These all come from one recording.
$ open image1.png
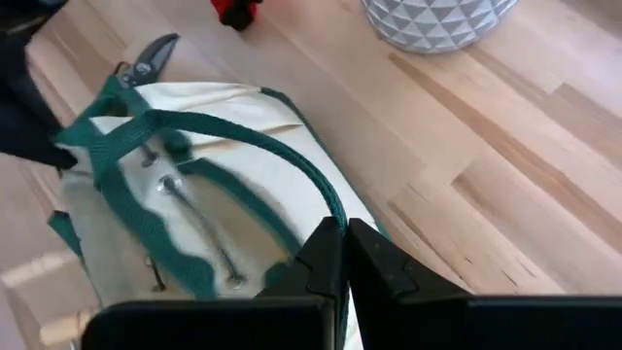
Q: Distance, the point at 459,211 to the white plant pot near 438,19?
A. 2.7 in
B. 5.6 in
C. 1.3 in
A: B
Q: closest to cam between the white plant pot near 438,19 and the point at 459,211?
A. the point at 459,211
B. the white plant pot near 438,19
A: B
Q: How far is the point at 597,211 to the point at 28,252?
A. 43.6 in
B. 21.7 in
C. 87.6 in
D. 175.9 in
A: B
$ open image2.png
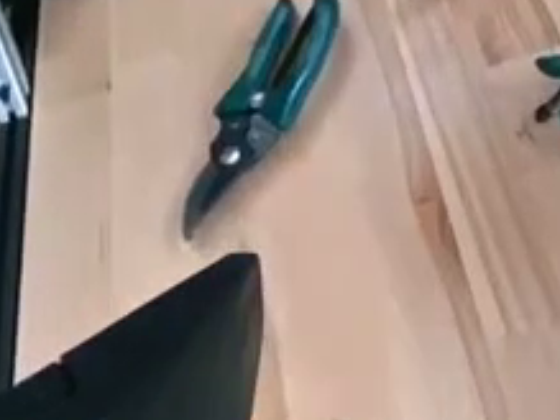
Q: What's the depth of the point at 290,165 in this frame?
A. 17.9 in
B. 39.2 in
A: A
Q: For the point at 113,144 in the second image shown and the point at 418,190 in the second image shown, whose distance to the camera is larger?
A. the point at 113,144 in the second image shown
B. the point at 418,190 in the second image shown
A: A
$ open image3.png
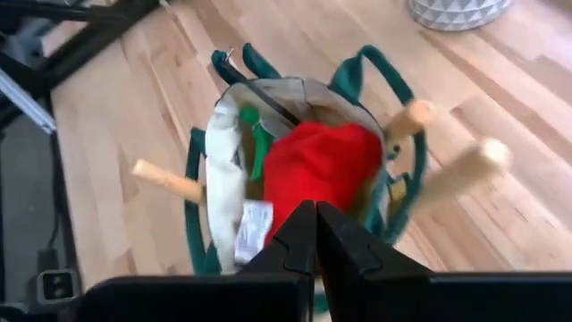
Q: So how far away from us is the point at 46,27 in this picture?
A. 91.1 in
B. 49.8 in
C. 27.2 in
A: C
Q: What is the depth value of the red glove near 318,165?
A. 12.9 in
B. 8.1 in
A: B
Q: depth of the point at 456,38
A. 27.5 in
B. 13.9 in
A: B
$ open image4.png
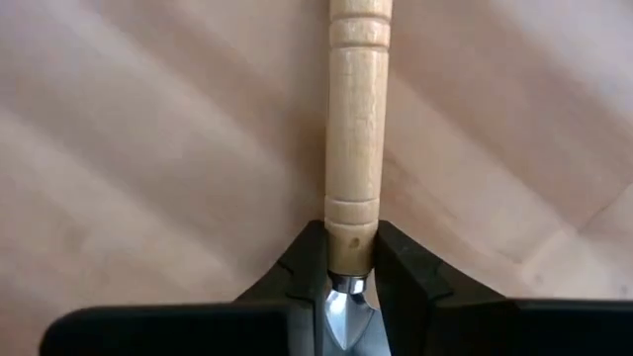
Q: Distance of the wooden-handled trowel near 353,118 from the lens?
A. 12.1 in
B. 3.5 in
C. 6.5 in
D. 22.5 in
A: B
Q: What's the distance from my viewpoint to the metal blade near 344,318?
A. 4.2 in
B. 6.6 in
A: A
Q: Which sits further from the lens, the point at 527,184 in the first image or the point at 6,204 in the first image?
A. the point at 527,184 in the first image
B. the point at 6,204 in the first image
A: B
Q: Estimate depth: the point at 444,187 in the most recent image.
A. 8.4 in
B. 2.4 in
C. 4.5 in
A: C
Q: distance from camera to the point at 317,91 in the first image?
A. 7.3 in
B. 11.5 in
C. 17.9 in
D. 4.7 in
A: B
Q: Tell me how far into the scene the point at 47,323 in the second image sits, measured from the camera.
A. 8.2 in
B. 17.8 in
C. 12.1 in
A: B
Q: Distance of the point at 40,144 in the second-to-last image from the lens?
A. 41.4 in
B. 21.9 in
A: B
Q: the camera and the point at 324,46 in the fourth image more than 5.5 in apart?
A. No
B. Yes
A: A
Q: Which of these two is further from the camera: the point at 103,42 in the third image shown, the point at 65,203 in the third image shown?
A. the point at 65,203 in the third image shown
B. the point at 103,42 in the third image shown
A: B
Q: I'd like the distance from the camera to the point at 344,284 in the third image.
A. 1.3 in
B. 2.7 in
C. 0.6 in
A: B
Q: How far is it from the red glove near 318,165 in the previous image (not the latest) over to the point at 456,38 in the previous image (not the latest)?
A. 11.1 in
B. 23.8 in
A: A
